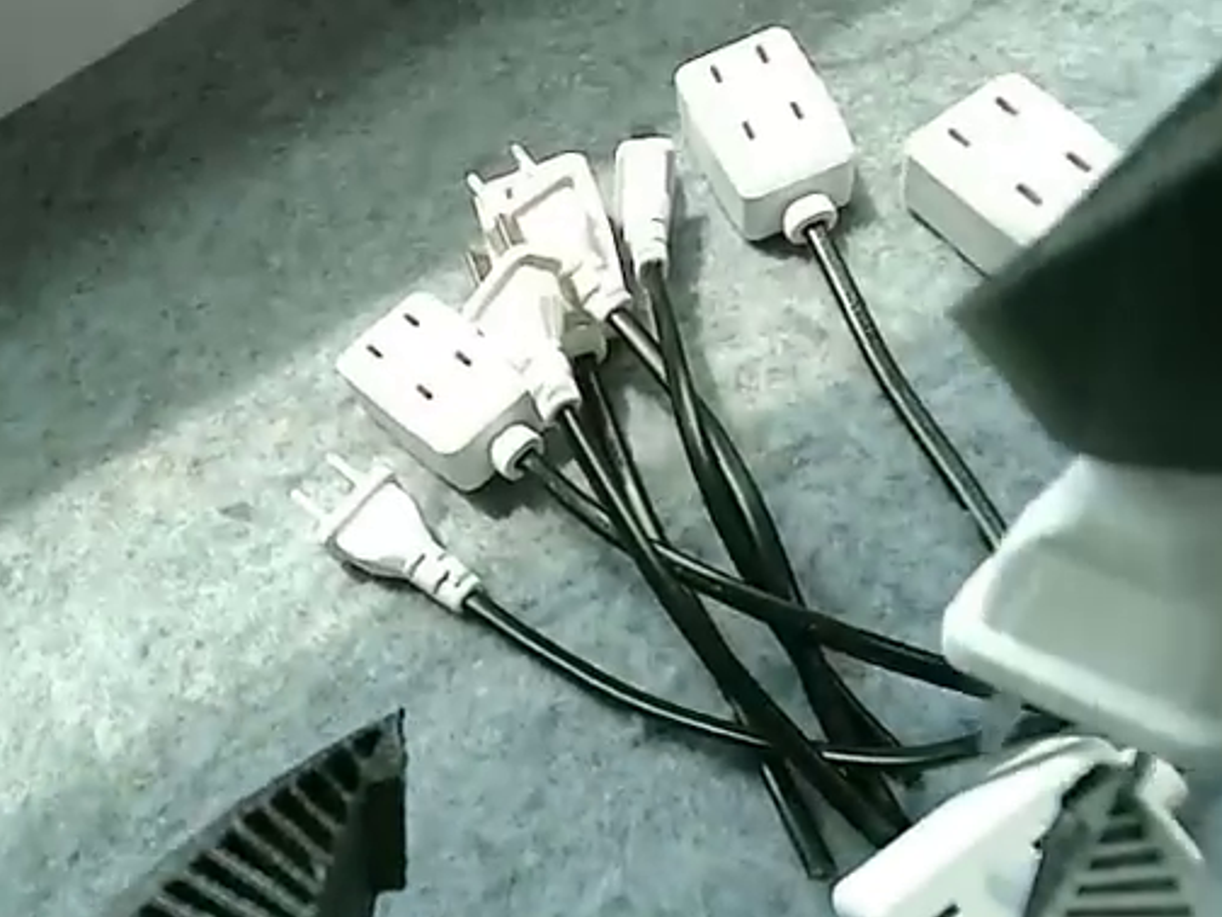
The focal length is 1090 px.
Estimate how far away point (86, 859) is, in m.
0.244
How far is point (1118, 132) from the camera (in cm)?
25.0
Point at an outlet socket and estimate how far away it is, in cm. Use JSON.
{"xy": [440, 386], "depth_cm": 24.9}
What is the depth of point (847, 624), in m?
0.217
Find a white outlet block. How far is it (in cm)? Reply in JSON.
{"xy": [944, 908], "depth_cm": 16.7}
